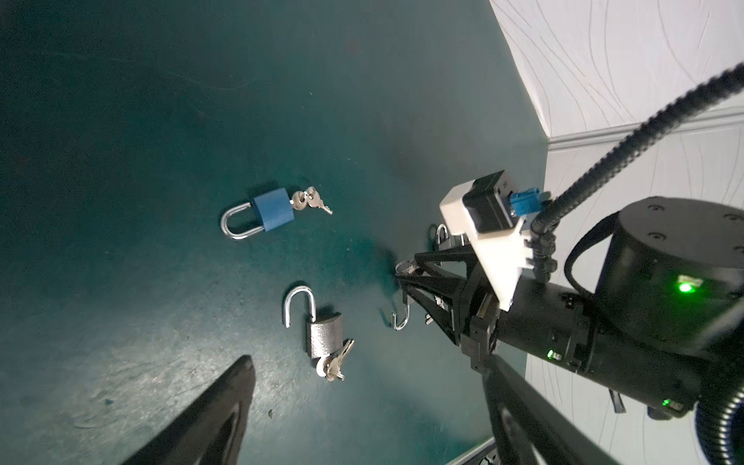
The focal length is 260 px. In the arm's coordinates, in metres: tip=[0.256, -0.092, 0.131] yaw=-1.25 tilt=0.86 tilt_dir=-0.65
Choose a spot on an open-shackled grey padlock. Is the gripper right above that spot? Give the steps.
Open-shackled grey padlock: at (326, 330)
Spot straight below the gripper: (240, 297)
Error right in the picture ≈ 0.065 m
Error up in the picture ≈ -0.037 m
Picture right, in the arm's axes = (cos(yaw), sin(yaw)) = (cos(-1.25), sin(-1.25)) = (0.315, -0.949)
Picture up, in the arm's axes = (-sin(yaw), cos(yaw)) = (0.949, 0.315)
Move = error right · picture right + error up · picture up = 0.065 · (0.315, -0.949) + (-0.037) · (0.949, 0.315) = (-0.015, -0.073) m
Goal = tip + move = (0.256, -0.092) + (-0.015, -0.073) = (0.241, -0.165) m
Distance to move = √((-0.015)² + (-0.073)²) = 0.075 m
Lined up (within 0.02 m)? 0.075 ≥ 0.02, so no
